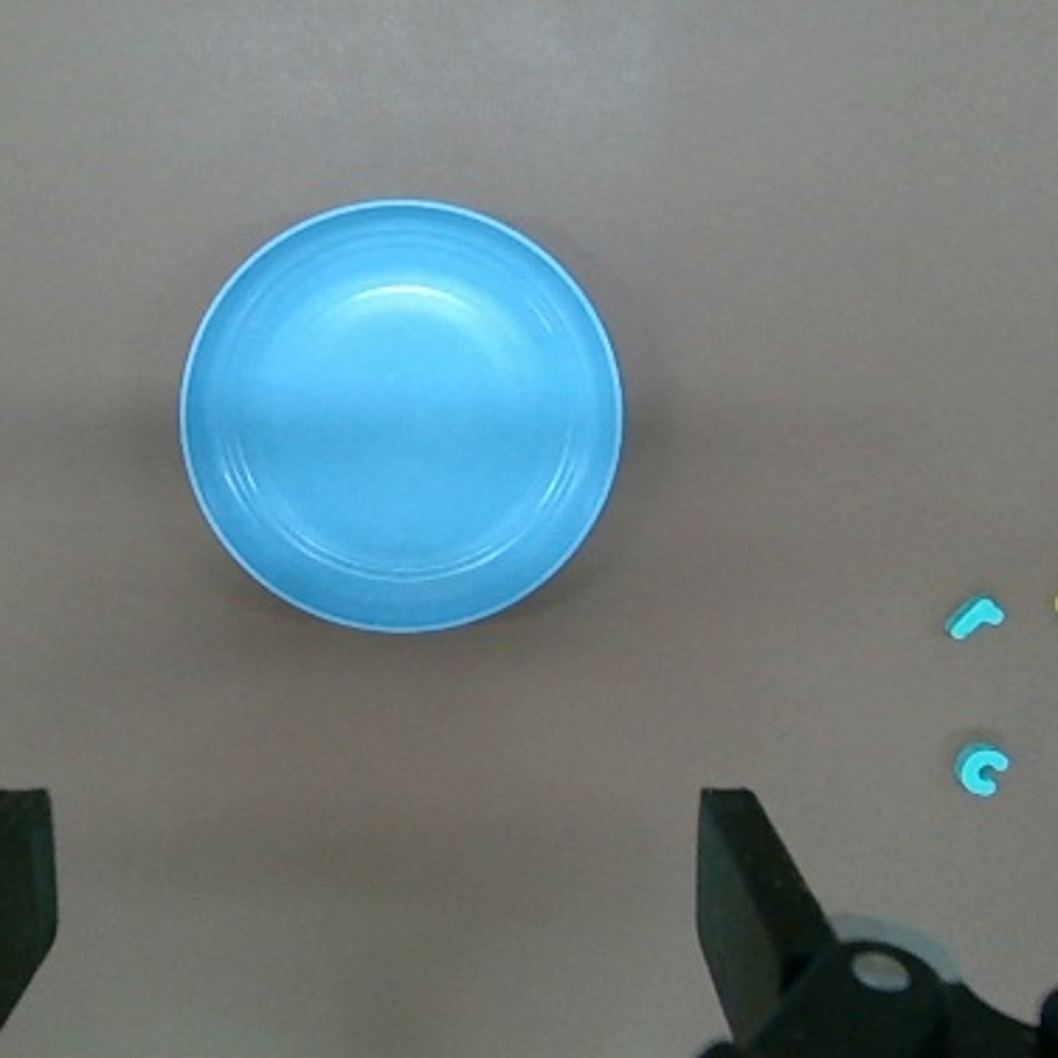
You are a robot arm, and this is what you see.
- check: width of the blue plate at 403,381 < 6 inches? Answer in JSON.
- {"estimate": false}
